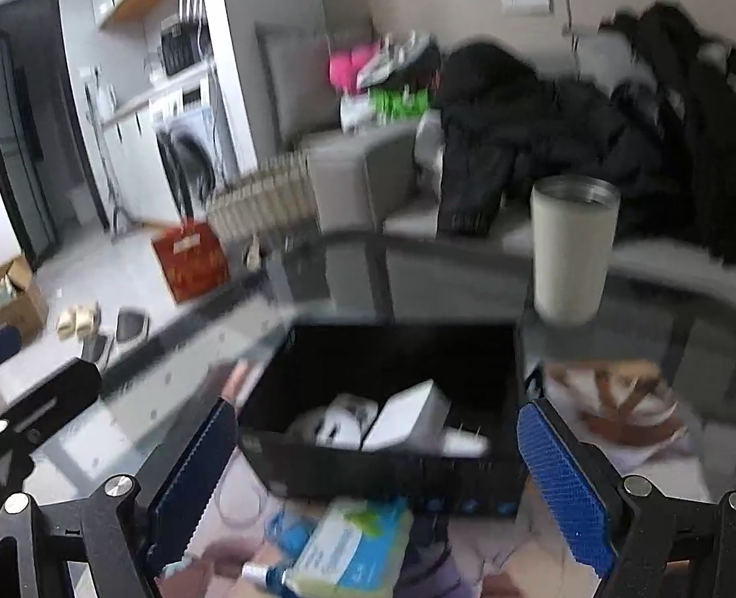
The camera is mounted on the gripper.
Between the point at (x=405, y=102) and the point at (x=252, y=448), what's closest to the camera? point at (x=252, y=448)
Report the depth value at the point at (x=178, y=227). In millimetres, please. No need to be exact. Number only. 1375
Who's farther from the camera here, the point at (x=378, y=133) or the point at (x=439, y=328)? point at (x=378, y=133)
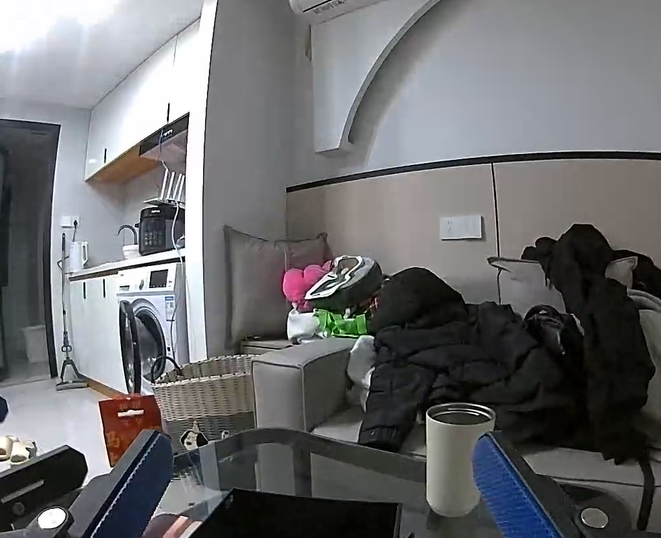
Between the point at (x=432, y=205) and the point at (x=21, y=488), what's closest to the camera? point at (x=21, y=488)
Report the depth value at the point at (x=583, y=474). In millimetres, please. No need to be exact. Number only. 582
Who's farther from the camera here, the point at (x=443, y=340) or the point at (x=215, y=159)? point at (x=215, y=159)
